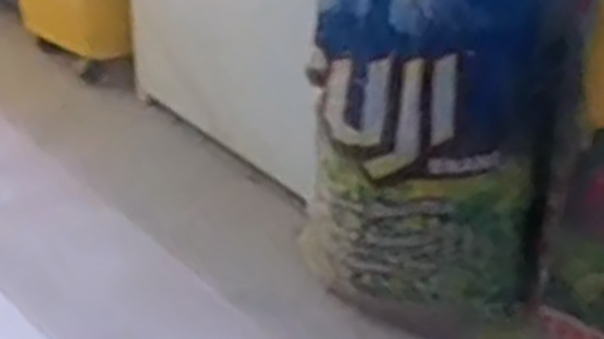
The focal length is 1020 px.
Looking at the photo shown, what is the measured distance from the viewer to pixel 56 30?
6.488 feet

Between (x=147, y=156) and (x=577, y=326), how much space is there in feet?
2.646

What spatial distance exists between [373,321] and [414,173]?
0.267m

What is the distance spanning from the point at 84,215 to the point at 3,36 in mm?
636

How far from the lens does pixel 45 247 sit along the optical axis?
4.889ft

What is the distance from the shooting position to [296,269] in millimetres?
1472

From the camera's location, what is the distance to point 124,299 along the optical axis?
137.9 cm

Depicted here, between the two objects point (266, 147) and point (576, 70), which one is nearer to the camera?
point (576, 70)

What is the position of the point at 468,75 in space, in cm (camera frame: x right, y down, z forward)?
(19.2, -10.8, 115.9)

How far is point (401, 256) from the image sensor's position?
4.158 ft

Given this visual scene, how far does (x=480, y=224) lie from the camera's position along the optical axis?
1.234 meters

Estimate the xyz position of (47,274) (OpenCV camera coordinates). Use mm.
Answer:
(-352, 146, 1434)

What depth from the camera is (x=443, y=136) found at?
3.878 feet

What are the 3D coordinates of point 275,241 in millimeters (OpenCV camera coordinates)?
(-38, 108, 1531)

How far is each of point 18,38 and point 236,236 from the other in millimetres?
739

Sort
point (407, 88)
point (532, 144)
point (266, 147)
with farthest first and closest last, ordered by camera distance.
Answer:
point (266, 147) → point (532, 144) → point (407, 88)

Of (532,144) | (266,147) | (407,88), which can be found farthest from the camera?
(266,147)

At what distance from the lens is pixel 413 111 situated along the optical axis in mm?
1173

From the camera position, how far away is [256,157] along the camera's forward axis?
5.512 ft

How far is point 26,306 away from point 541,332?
0.685 metres

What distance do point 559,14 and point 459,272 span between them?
1.131 ft

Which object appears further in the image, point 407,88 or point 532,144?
point 532,144

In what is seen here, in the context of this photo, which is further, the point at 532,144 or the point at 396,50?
the point at 532,144
